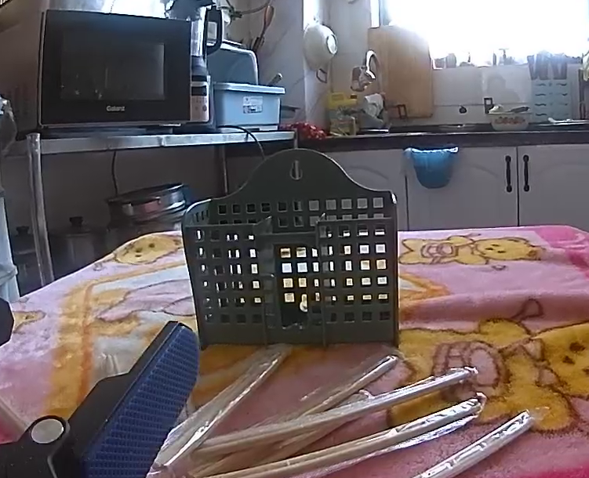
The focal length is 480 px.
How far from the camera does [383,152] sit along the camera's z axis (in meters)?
1.734

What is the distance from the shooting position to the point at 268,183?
1.465 feet

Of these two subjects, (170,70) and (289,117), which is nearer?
(170,70)

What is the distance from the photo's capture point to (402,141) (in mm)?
1690

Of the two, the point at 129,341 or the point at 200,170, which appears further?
the point at 200,170

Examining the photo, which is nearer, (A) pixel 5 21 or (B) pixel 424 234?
(B) pixel 424 234

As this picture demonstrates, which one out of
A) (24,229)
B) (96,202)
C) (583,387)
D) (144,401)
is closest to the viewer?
(144,401)

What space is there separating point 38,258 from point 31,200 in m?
0.117

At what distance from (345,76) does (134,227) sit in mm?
1475

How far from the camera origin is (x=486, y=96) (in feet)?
6.609

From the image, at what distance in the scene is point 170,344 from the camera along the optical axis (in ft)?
0.347

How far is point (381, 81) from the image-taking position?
217.2cm

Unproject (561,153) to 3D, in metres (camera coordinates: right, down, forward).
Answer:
(0.901, -0.287, 1.441)

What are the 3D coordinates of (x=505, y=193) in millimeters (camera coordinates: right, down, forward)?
(730, -152, 1556)

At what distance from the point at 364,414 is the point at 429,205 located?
1501mm

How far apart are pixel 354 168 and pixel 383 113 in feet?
1.489

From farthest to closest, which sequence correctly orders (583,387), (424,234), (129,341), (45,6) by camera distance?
(45,6), (424,234), (129,341), (583,387)

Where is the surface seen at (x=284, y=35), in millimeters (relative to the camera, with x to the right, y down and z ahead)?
(-74, -930, 2091)

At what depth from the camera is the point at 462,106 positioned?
2.090m

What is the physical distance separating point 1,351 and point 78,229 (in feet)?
3.064

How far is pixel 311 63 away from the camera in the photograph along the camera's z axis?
84.30 inches

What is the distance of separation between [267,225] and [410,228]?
1427 millimetres

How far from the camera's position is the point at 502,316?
1.332 feet
